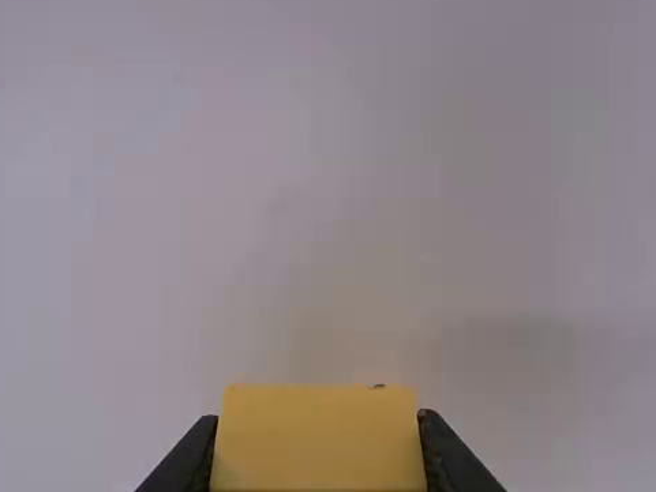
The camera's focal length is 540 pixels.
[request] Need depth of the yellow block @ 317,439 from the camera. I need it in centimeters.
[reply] roughly 8.2 cm
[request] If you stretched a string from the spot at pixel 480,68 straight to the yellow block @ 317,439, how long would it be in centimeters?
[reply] roughly 8.0 cm
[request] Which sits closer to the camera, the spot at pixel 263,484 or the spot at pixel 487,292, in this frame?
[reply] the spot at pixel 263,484
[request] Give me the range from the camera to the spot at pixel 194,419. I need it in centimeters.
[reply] roughly 14.2 cm
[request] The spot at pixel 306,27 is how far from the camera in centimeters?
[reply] roughly 11.5 cm
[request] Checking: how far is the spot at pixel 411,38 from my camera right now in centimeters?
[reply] roughly 11.2 cm
